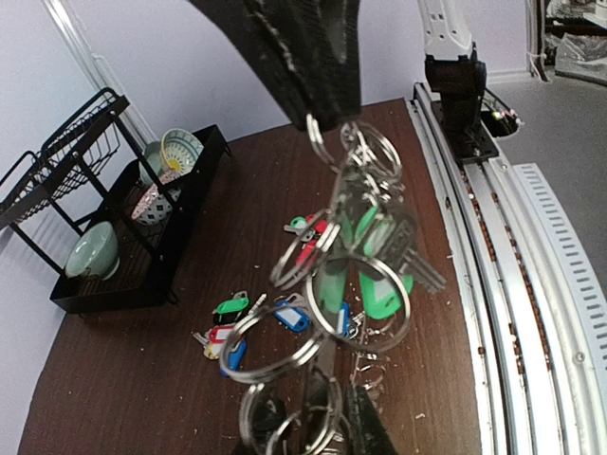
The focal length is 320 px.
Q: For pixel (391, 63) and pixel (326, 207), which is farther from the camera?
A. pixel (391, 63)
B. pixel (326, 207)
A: A. pixel (391, 63)
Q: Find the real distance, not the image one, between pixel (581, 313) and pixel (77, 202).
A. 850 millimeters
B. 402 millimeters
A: A. 850 millimeters
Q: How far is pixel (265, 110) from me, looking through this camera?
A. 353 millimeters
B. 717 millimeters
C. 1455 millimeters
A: B. 717 millimeters
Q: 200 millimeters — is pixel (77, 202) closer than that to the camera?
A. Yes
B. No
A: B. No
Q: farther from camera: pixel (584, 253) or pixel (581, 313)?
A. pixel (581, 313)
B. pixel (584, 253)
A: B. pixel (584, 253)
